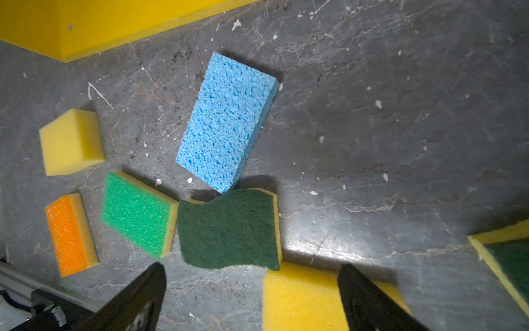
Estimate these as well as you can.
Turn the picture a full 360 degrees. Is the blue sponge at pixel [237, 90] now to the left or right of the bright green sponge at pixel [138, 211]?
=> right
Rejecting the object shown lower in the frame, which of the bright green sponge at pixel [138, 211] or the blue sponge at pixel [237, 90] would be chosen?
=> the blue sponge
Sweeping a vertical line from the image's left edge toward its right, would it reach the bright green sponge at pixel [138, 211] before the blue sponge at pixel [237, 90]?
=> yes
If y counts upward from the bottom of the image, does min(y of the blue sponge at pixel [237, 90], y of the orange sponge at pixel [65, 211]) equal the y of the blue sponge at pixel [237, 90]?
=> no
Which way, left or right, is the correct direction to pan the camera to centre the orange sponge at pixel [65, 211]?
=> left
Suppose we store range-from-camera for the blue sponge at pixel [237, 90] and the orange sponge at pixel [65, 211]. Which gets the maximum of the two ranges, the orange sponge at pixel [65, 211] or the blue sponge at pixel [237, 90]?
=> the orange sponge
